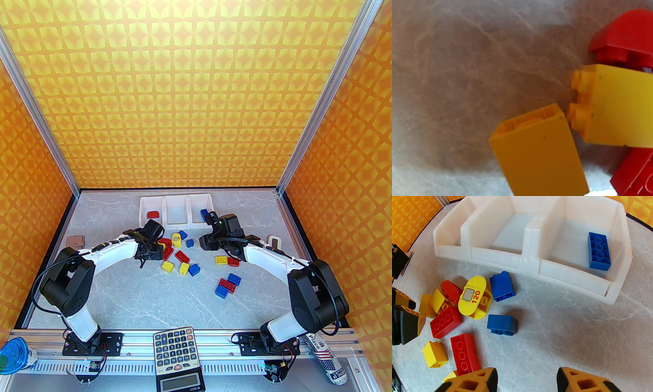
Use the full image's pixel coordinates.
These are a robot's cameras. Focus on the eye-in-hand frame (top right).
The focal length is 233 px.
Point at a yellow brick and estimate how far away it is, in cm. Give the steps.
Position in the image: (539, 156)
Edge pixels: (503, 174), (576, 148)
Span in pixels = √((576 − 503)² + (174 − 148)²) = 77 px
Actual span ≈ 3.2 cm
Distance = focal length × actual span ÷ span in pixels = 233 × 3.2 ÷ 77 = 9.7 cm
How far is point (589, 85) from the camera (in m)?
0.093
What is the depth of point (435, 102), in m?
0.119
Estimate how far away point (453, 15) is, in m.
0.114
